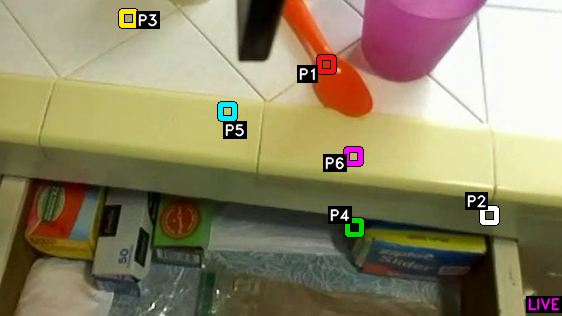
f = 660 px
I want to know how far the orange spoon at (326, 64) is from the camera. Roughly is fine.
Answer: 48 centimeters
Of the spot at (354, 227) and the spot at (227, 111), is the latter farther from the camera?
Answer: no
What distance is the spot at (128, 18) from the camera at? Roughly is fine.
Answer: 50 centimeters
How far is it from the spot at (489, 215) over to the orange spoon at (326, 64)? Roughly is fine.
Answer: 16 centimeters
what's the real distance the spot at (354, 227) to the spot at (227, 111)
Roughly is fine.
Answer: 20 centimeters
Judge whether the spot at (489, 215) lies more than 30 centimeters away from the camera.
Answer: yes
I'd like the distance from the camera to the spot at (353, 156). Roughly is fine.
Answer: 45 centimeters
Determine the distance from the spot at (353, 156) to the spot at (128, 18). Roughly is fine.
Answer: 20 centimeters
